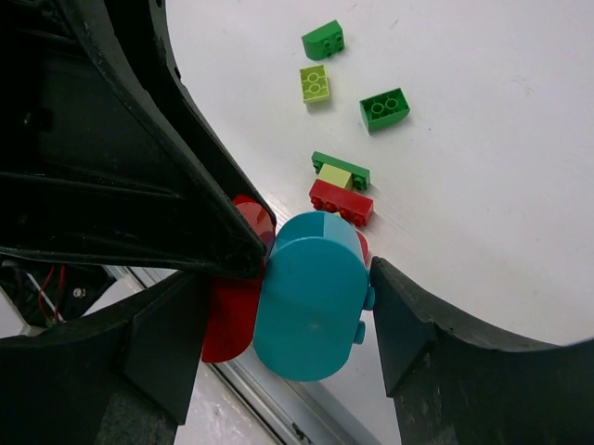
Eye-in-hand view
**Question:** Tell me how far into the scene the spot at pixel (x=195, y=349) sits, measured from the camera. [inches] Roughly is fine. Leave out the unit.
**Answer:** 5

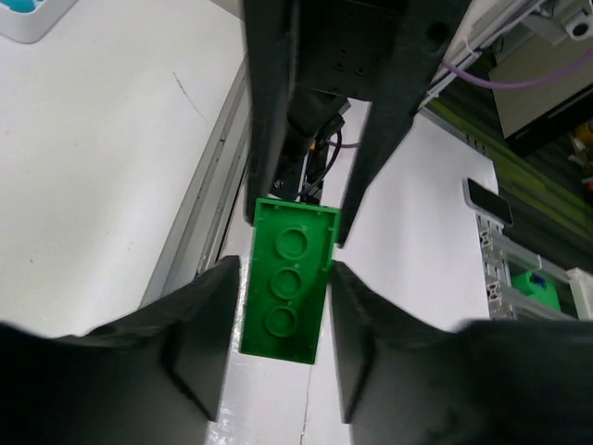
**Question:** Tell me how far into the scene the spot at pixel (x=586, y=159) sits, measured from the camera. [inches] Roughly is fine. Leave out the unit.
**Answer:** 151

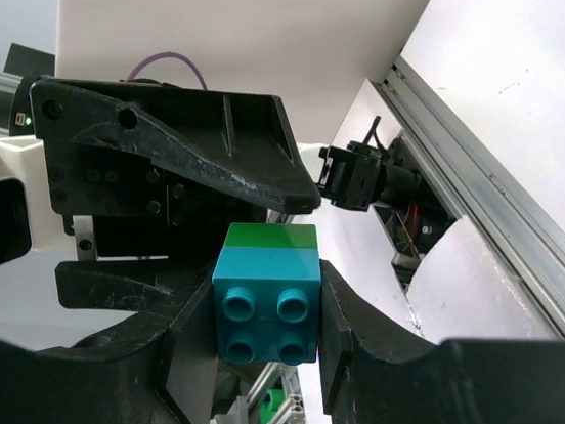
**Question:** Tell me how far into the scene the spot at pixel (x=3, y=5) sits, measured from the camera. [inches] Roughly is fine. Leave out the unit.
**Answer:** 71

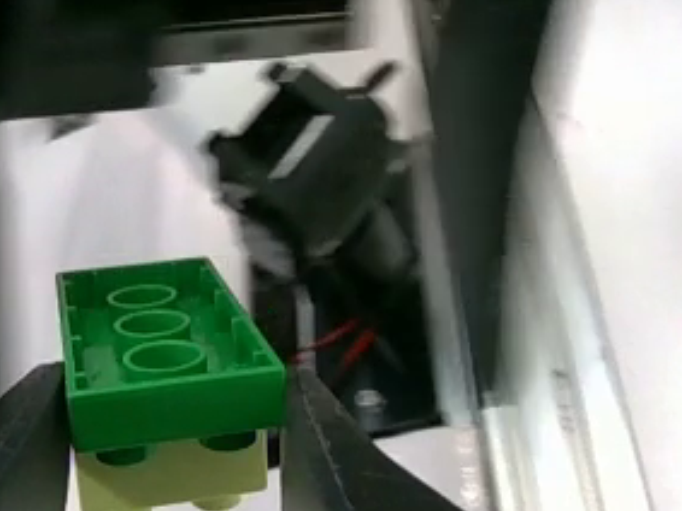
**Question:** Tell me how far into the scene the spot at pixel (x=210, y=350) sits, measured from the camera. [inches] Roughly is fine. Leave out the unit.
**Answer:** 6

